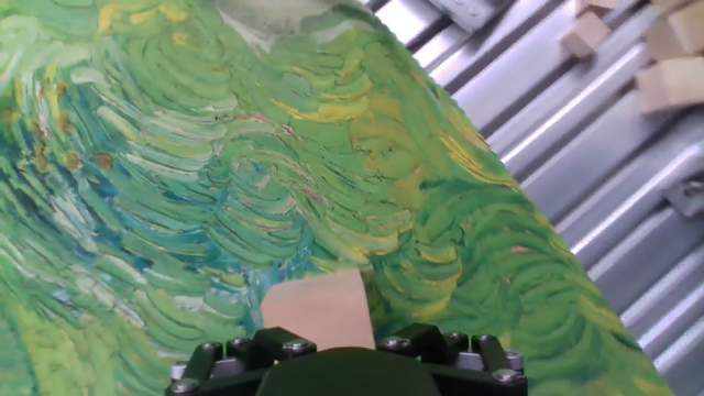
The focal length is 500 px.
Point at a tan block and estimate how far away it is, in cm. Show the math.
Pixel: (668, 83)
Edges: (667, 59), (676, 108)
Apparent size = √((676 - 667)² + (108 - 59)²) = 50 px
Actual size ≈ 3.3 cm
Distance = focal length · actual size / apparent size = 500 · 3.3 / 50 = 33.0 cm
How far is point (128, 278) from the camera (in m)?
0.337
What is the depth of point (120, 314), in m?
0.336
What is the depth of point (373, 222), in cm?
34.7
